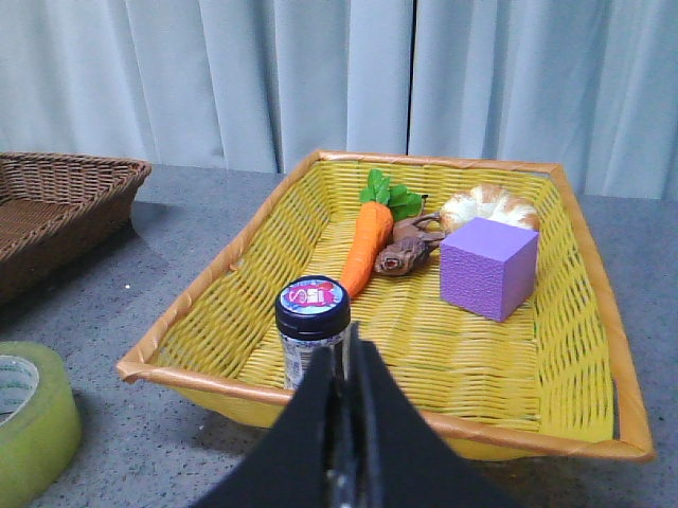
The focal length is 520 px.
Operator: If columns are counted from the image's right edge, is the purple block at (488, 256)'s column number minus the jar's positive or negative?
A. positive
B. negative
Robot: B
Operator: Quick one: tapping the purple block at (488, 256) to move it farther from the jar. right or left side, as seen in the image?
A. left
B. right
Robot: A
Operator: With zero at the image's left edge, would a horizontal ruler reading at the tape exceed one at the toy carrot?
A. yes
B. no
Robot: B
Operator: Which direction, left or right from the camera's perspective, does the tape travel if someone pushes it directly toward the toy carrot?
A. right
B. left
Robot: A
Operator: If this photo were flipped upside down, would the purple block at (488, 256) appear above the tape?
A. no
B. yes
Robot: A
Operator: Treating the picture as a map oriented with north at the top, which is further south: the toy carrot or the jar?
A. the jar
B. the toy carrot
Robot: A
